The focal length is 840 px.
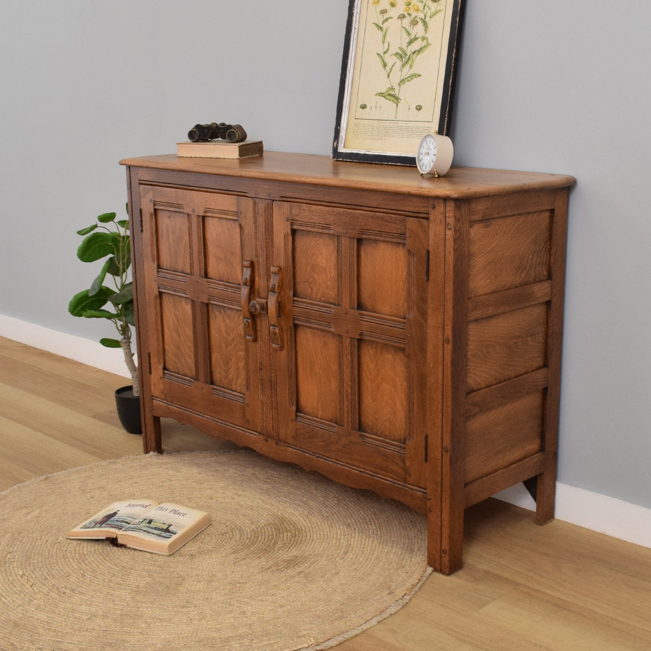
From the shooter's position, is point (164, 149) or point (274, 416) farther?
point (164, 149)

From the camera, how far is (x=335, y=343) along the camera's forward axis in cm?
231

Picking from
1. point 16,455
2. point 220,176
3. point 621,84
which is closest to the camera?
point 621,84

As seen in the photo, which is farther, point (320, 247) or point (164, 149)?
point (164, 149)

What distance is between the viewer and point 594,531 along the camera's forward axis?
2.39 meters

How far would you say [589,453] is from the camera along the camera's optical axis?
2387mm

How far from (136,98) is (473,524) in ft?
7.39

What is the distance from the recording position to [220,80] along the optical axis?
320cm

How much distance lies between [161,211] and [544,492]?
149 cm

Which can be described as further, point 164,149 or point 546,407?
point 164,149

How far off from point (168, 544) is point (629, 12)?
1814 millimetres

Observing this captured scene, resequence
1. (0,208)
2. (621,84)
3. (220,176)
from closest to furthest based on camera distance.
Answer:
(621,84), (220,176), (0,208)

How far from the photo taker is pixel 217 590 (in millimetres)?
2082

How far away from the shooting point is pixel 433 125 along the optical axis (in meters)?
2.48

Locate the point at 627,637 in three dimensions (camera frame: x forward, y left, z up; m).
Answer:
(1.89, -0.68, -0.70)

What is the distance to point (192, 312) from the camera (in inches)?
108

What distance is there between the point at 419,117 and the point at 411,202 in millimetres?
584

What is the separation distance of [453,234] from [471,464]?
2.03 ft

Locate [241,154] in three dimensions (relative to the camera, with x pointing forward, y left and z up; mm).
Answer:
(2801, 282, 572)

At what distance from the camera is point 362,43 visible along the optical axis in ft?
8.68

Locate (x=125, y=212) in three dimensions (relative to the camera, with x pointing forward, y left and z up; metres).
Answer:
(3.65, 0.87, 0.49)

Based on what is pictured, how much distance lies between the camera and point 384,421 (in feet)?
7.36

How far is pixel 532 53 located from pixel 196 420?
5.09ft
